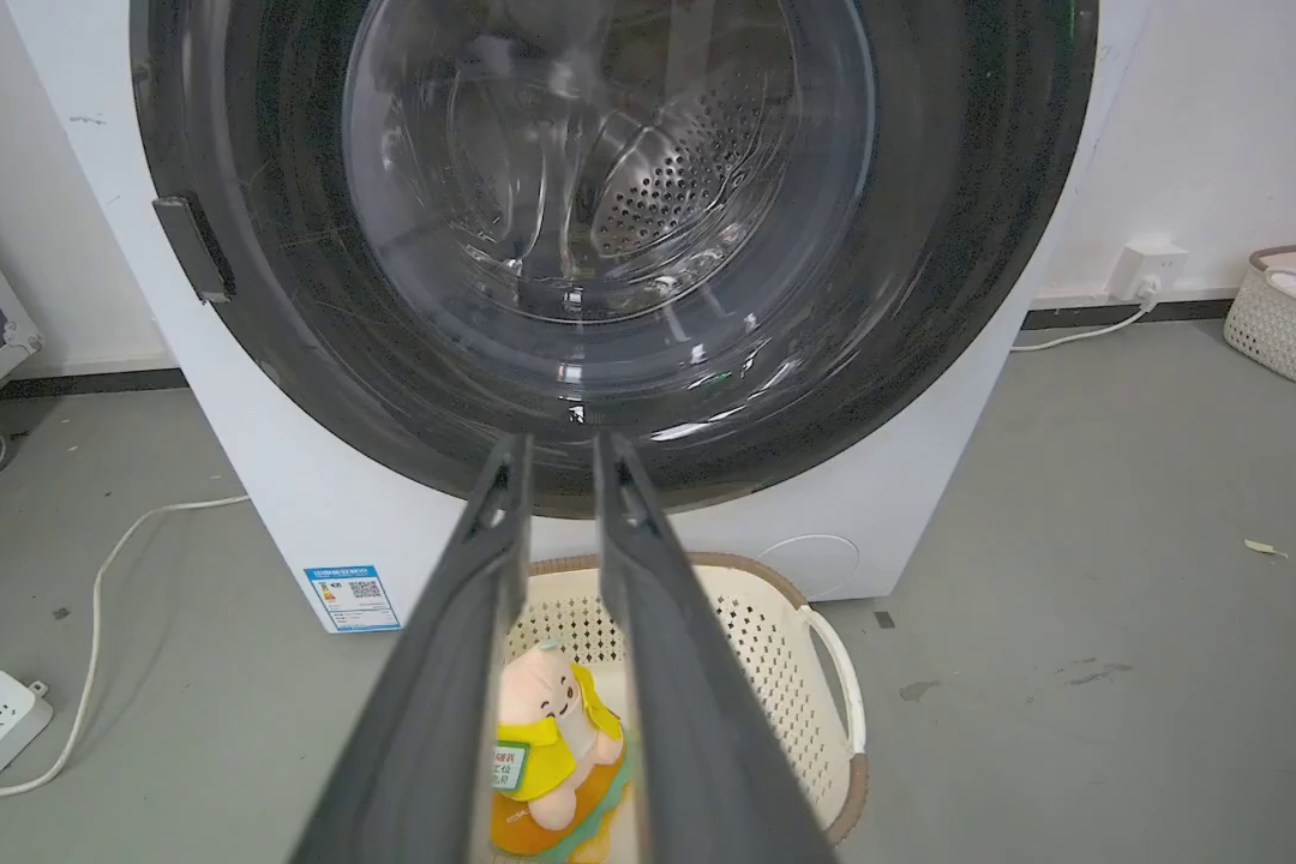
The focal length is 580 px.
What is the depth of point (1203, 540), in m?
0.67
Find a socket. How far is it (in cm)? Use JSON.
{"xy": [1151, 259], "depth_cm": 92.3}
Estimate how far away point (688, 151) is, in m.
0.38
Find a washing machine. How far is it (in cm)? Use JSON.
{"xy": [660, 220], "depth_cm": 40.6}
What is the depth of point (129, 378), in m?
1.07
